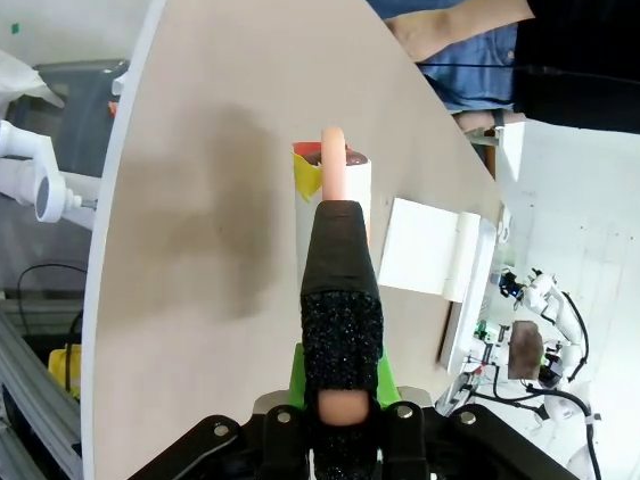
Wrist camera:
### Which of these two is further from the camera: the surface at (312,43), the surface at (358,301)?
surface at (312,43)

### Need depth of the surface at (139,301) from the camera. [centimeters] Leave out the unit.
20.7

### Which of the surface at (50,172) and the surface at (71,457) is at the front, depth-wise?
surface at (50,172)

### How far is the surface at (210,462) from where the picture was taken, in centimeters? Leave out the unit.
8.7

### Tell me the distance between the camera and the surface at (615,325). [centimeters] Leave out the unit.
299.0

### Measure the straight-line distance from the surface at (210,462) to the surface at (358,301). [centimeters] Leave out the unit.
5.4

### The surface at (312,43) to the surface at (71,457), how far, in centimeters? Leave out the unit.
50.1

